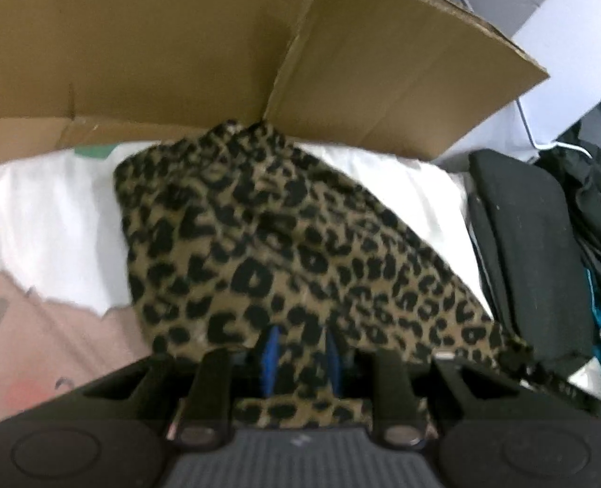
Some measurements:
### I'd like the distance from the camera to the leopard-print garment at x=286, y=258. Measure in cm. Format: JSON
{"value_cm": 23.4}

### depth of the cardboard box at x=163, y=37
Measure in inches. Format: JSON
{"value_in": 9.4}

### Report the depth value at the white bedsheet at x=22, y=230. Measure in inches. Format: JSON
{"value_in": 8.3}

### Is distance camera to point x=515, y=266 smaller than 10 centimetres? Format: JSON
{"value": false}

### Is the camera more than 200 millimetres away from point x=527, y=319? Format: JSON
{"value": true}

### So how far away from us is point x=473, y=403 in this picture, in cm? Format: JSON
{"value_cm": 6.5}

